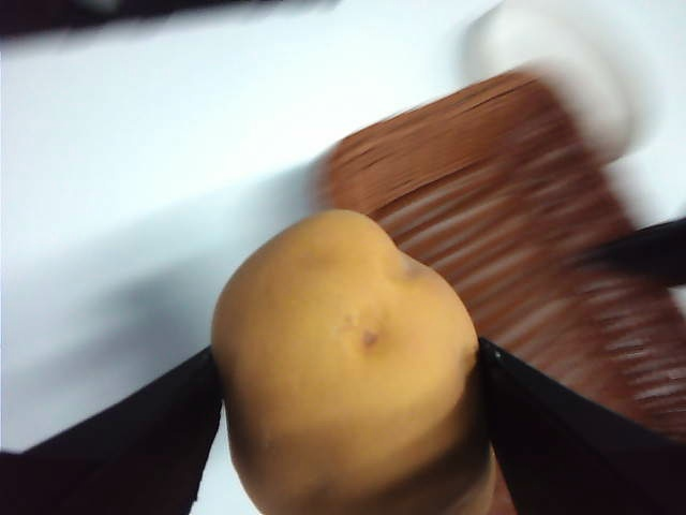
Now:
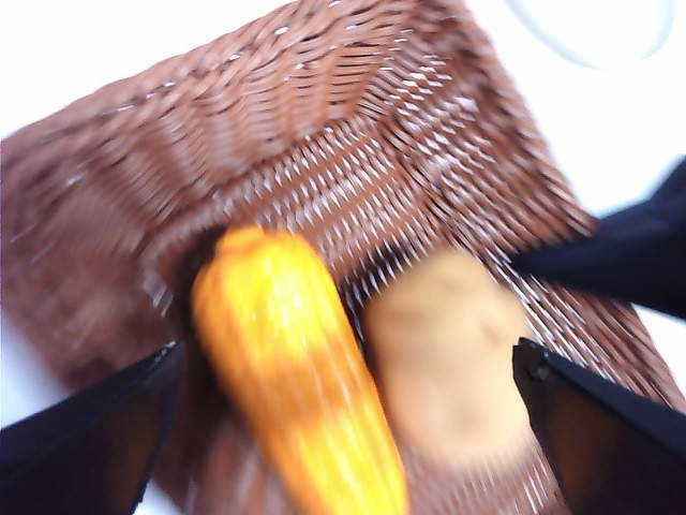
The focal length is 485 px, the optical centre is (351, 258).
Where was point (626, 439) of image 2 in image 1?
on the gripper
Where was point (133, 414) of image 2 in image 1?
on the gripper
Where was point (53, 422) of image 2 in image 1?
on the gripper
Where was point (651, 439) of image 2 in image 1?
on the gripper
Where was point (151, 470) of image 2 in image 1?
on the gripper
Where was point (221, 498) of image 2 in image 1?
on the gripper
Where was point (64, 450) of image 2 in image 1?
on the gripper
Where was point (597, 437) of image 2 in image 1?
on the gripper
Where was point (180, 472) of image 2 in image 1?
on the gripper
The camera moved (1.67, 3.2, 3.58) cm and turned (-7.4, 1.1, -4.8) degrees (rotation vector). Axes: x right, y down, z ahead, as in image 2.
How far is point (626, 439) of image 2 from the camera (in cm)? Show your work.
Match in image 1: it moves with the camera, so can't triangulate
Estimated depth ≈ 7.5 cm
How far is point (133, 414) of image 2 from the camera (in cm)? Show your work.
Match in image 1: it moves with the camera, so can't triangulate
Estimated depth ≈ 8.5 cm
